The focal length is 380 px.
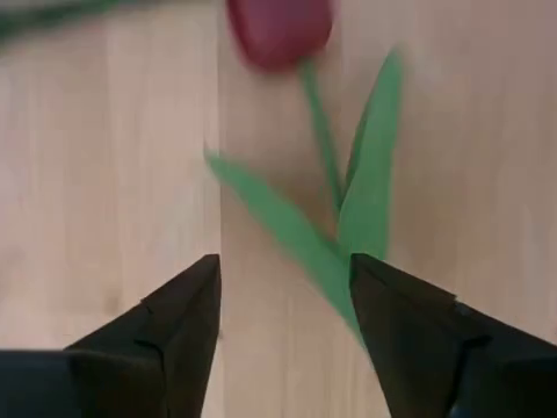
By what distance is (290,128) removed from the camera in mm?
144

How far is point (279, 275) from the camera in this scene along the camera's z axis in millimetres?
153

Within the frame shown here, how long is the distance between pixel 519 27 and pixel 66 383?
162 millimetres

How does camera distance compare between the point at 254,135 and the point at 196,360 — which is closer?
the point at 196,360

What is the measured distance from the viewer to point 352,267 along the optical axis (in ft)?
0.360

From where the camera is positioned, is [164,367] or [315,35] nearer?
[164,367]

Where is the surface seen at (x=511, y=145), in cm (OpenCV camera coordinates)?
(8.2, -2.2, 13.9)

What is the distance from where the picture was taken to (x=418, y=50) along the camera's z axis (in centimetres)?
13.7

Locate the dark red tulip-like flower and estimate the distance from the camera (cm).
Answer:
[282, 29], 13.0 cm

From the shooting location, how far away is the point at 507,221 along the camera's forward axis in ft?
0.470

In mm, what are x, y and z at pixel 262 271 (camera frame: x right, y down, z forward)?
(-7, 25, 154)

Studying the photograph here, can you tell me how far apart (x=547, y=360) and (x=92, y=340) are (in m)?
0.064

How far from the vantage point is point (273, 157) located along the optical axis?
14.7 cm

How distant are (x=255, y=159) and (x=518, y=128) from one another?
94mm

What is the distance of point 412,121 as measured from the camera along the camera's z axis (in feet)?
0.462

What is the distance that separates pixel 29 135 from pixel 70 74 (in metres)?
0.032

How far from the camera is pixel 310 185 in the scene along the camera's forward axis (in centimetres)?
14.7

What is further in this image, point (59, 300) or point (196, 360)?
point (59, 300)
